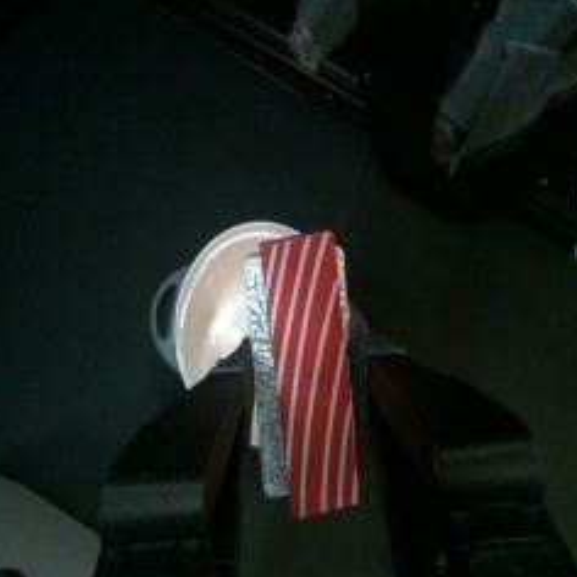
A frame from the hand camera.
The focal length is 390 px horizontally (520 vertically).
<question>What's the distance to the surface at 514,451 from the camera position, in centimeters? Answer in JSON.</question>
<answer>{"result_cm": 7.2}</answer>
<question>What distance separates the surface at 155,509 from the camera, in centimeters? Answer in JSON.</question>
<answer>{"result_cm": 7.0}</answer>
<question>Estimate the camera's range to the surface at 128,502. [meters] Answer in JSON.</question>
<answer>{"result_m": 0.070}</answer>
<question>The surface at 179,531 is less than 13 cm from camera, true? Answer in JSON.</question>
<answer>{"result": true}</answer>
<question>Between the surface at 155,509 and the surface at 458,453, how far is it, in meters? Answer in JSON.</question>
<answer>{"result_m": 0.057}</answer>
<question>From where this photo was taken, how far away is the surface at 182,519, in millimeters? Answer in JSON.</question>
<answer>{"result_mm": 69}</answer>
